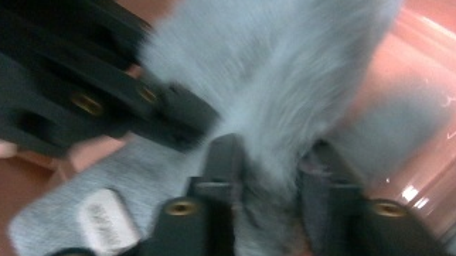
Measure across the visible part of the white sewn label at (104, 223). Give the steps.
True size ≈ 1.5 cm
Edge pixels: (83, 234), (128, 212)
Apparent size = sqrt((128 - 83)^2 + (234 - 212)^2) = 50 px
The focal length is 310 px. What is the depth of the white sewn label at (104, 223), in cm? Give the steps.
Distance from the camera = focal length * true size / apparent size = 310 * 1.5 / 50 = 9.3 cm
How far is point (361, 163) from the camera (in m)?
0.132
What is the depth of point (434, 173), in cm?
14.6
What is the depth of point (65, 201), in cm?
10.1
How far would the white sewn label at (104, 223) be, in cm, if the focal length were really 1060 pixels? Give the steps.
Distance from the camera = focal length * true size / apparent size = 1060 * 1.5 / 50 = 31.8 cm
